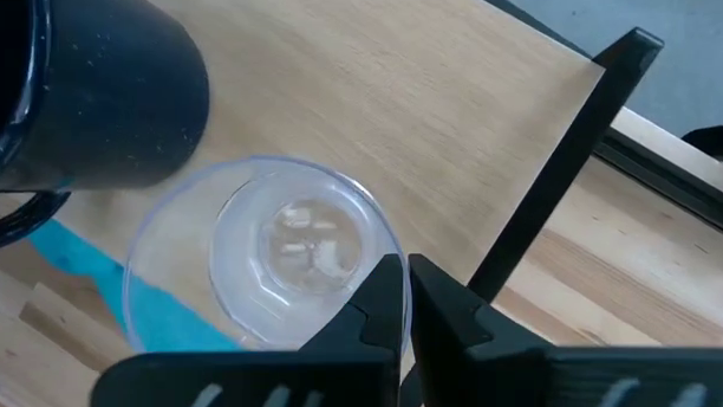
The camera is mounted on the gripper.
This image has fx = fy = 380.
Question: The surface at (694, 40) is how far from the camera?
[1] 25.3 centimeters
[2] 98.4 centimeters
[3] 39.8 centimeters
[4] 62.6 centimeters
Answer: 2

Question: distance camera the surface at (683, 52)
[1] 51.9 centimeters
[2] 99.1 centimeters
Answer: 2

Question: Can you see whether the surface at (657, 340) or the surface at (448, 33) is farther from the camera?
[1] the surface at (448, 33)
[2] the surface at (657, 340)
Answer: 2

